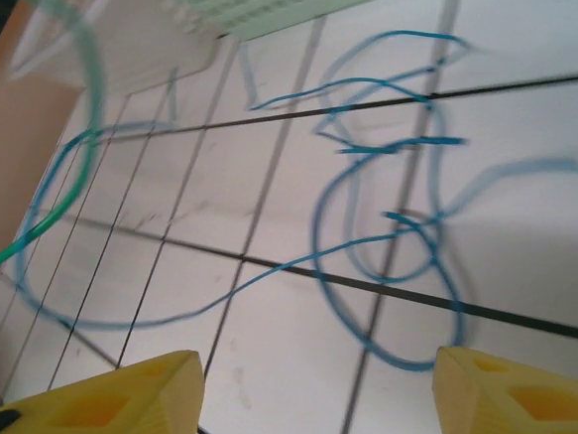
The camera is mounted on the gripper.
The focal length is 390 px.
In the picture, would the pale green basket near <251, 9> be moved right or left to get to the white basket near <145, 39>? left
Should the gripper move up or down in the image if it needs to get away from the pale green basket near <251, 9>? down
